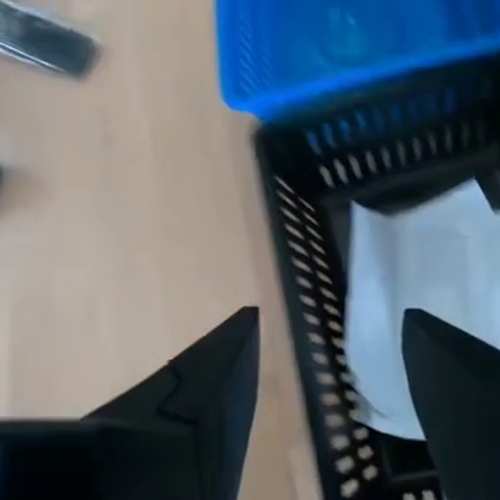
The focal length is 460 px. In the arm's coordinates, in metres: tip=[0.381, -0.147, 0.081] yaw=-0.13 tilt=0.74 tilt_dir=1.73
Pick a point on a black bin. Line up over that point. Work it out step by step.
Black bin: at (302, 267)
Where the gripper would land: (364, 358)
Offset right in the picture ~ -0.020 m
Offset up in the picture ~ 0.033 m
Picture right, in the arm's axes = (cos(yaw), sin(yaw)) = (cos(-0.13), sin(-0.13)) = (0.992, -0.130)
Picture up, in the arm's axes = (-sin(yaw), cos(yaw)) = (0.130, 0.992)
Move = offset right * picture right + offset up * picture up = -0.020 * (0.992, -0.130) + 0.033 * (0.130, 0.992) = (-0.016, 0.035) m
Goal = tip + move = (0.381, -0.147) + (-0.016, 0.035) = (0.365, -0.112) m
Length of the move = sqrt((-0.016)**2 + 0.035**2) = 0.038 m
Lined up before moving (within 0.02 m)? 0.038 >= 0.02, so no
